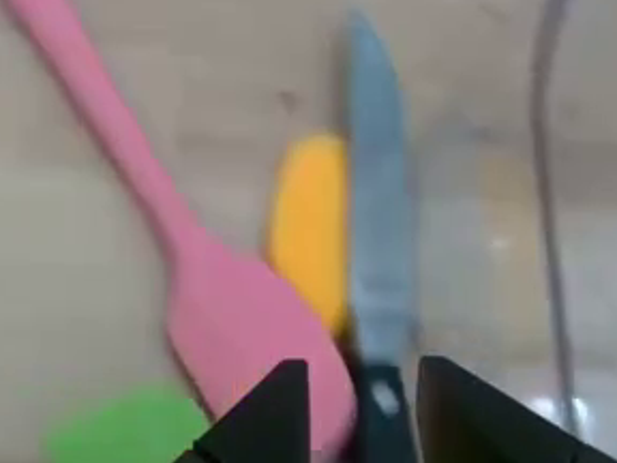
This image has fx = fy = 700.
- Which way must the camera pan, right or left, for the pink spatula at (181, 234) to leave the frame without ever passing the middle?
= right
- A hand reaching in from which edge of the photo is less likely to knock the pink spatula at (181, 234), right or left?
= right
